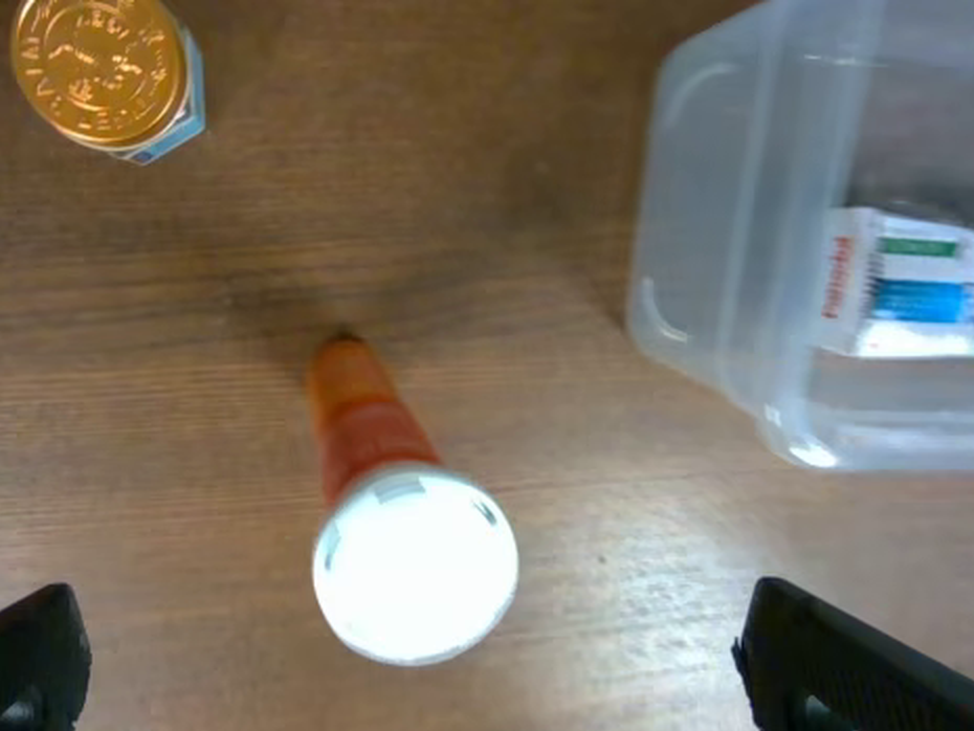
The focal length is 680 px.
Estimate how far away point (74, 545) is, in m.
0.240
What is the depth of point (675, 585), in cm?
29.0
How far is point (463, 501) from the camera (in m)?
0.112
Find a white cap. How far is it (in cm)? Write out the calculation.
Position in the image: (415, 545)
Opposite edges: (315, 565), (516, 565)
Span in pixels = 516 - 315 = 201 px
Real span ≈ 3.4 cm
Depth = focal length × real span / span in pixels = 680 × 3.4 / 201 = 11.5 cm
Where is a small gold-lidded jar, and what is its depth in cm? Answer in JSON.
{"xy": [109, 72], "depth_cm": 16.3}
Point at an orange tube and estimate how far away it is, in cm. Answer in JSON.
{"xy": [369, 432], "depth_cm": 14.2}
